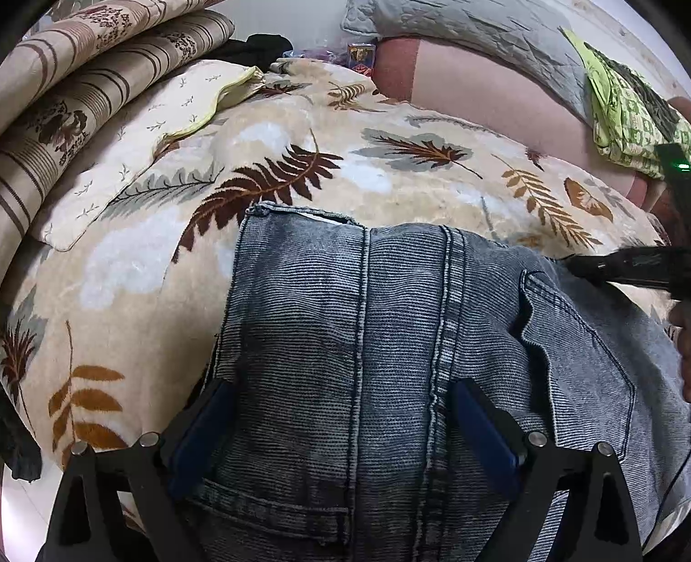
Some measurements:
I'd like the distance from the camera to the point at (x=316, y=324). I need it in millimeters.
Somewhere near 106 mm.

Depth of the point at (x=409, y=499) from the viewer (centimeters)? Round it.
Estimated at 7 cm.

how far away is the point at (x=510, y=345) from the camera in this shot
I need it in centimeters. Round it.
I'd say 10 cm.

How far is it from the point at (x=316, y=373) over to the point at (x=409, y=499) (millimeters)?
Roughly 57 mm in a straight line.

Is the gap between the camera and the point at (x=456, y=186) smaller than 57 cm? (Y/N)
Y

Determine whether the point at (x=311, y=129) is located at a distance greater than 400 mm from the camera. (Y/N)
N

